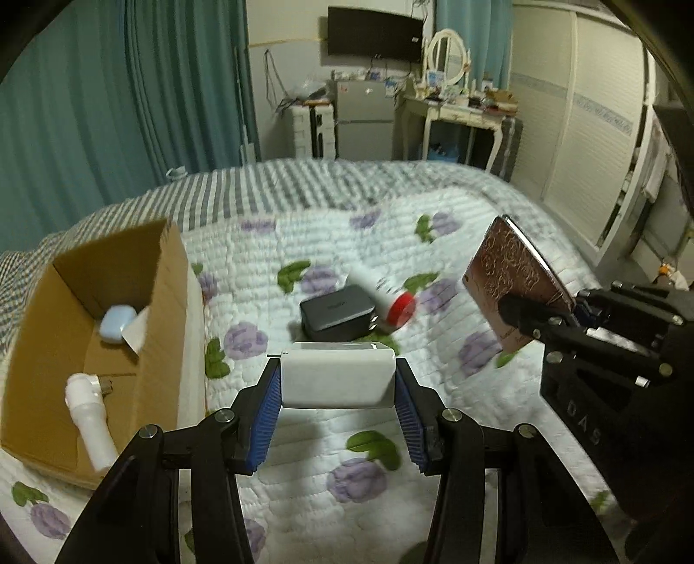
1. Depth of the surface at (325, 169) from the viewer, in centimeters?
About 43 cm.
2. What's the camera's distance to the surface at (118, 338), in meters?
It's 0.22 m away.
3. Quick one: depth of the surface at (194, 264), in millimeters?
It's 288 mm away.
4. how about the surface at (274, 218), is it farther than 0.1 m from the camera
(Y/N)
Y
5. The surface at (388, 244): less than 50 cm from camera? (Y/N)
Y
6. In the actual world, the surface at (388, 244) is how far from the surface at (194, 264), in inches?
Just about 10 in.
